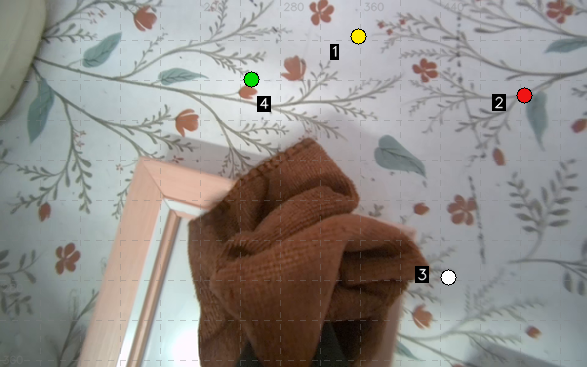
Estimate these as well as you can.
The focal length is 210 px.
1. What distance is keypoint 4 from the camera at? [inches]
It's about 5.2 inches away.
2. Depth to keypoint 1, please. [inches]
Maybe 5.2 inches.
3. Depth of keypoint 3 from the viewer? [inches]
Estimated at 4.6 inches.
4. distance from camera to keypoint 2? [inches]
4.9 inches.
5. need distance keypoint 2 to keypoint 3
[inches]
That's roughly 4.4 inches.
